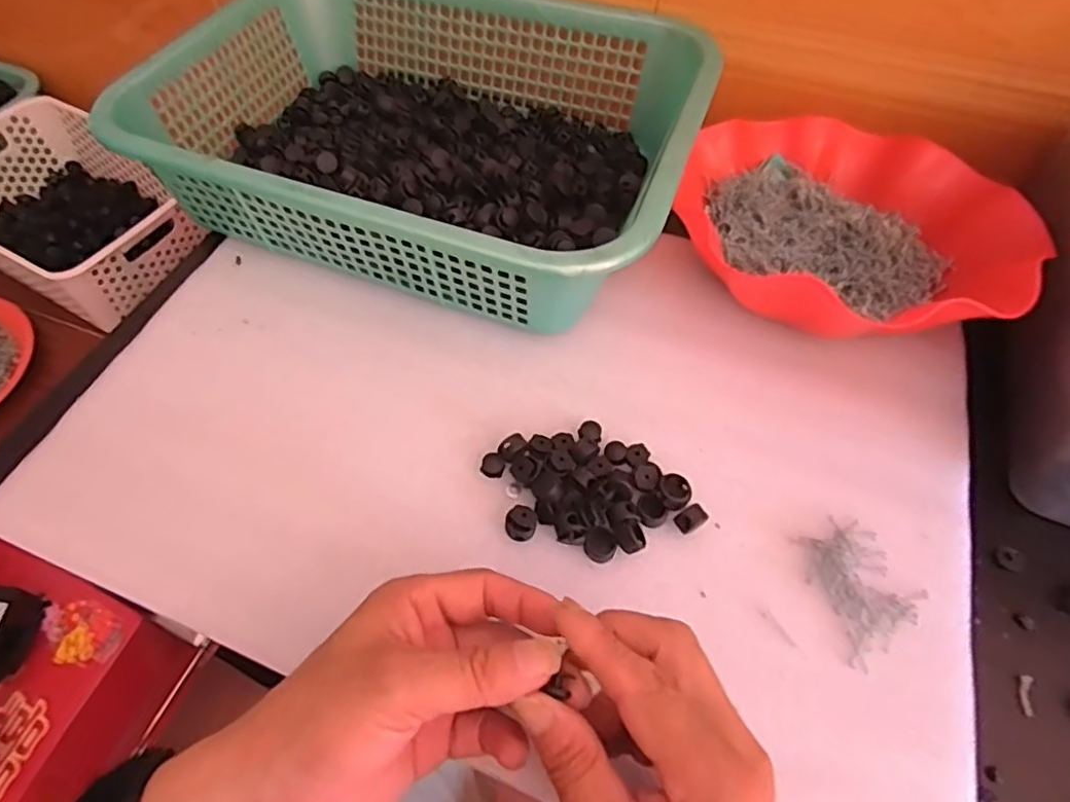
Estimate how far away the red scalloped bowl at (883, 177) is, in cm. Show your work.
Opposite edges: (675, 193), (1043, 275)
Real span ≈ 26.0 cm
Span in the image = √((1043 - 675)² + (275 - 193)²) = 377 px
Focal length ≈ 640 px
Depth = focal length × real span / span in the image = 640 × 26.0 / 377 = 44.1 cm
